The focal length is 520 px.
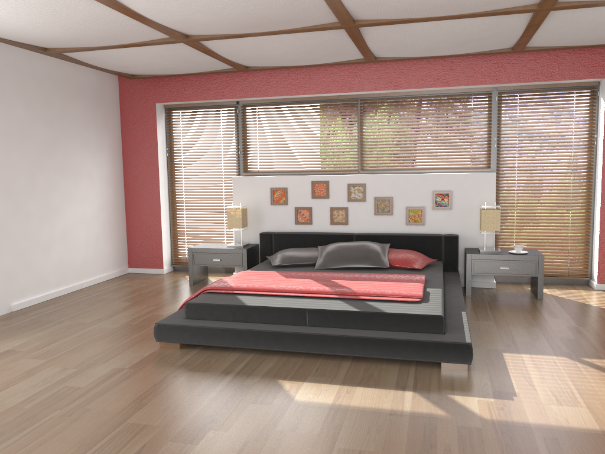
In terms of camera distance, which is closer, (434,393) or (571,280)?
(434,393)

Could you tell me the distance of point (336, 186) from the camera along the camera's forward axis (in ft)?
19.0

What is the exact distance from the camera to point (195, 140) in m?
6.48

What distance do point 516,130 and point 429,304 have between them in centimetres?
278

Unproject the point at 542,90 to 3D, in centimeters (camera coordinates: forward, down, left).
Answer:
(544, -141, -249)

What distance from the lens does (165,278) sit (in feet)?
20.6

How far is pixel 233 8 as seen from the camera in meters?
3.43

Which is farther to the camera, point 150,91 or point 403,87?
point 150,91

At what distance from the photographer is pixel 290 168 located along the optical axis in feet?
20.3

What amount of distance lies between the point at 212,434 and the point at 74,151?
13.7 ft

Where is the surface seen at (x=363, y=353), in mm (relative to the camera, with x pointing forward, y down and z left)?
(3392, 820, -396)

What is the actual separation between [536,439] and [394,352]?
105 cm

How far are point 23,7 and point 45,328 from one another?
8.08 feet

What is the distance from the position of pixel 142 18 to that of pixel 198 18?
0.42 m

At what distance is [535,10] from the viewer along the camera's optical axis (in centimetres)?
373

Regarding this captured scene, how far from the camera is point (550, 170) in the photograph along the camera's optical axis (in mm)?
5479

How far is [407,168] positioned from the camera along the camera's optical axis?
5.86m

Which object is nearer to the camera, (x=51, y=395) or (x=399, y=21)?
(x=51, y=395)

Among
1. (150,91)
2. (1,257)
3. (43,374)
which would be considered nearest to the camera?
(43,374)

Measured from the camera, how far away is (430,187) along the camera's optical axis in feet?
18.2

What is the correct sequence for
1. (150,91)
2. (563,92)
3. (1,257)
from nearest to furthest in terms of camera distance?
(1,257) < (563,92) < (150,91)

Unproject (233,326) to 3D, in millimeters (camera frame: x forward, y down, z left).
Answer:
(3660, 691, 481)

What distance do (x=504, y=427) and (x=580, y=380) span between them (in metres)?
0.85
